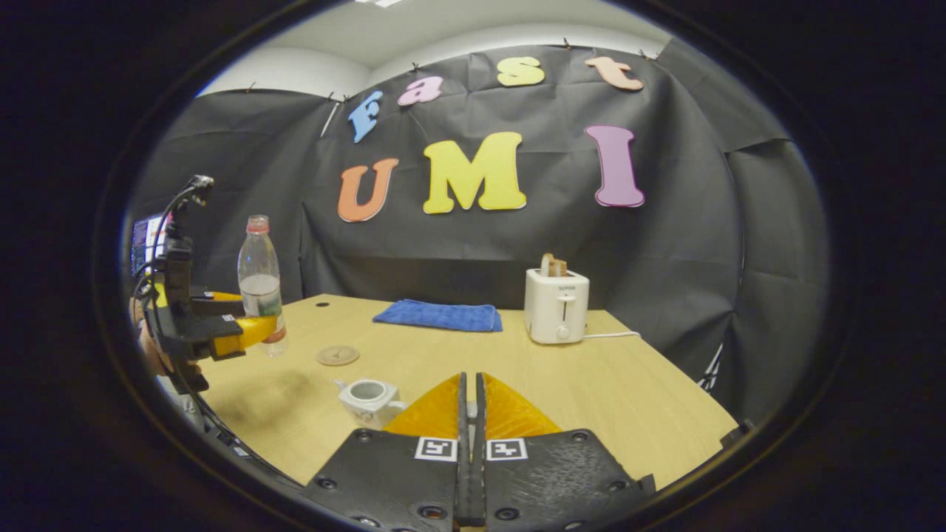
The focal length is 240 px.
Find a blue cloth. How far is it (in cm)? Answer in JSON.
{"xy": [409, 312], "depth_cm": 65.7}
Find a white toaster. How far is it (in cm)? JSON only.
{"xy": [556, 294], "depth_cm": 46.4}
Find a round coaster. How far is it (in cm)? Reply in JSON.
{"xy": [336, 355], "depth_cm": 38.8}
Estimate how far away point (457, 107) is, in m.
0.712
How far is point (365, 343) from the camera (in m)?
0.475
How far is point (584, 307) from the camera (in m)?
0.464
